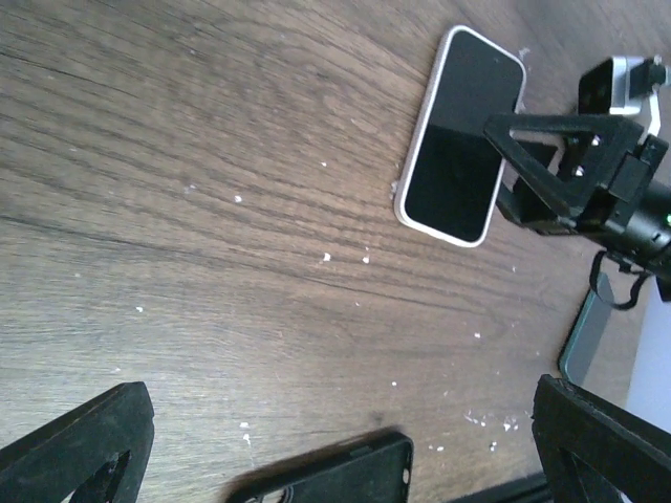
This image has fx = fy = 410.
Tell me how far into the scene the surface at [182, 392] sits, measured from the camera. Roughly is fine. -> 21 cm
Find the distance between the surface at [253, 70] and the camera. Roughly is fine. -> 21 cm
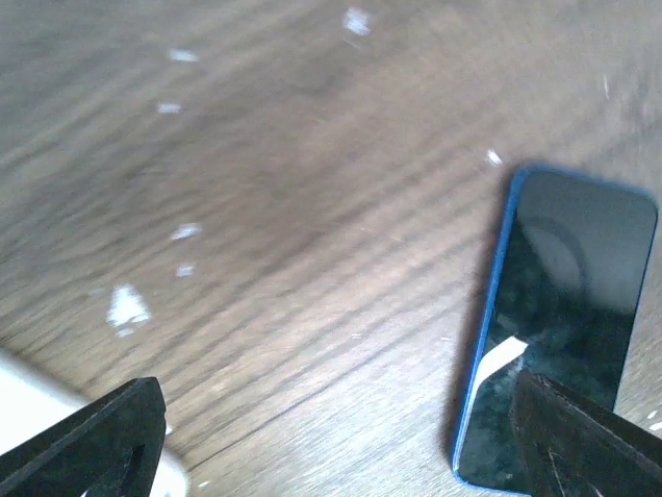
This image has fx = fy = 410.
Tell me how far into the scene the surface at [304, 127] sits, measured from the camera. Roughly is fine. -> 18 cm
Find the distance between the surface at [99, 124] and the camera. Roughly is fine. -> 18 cm
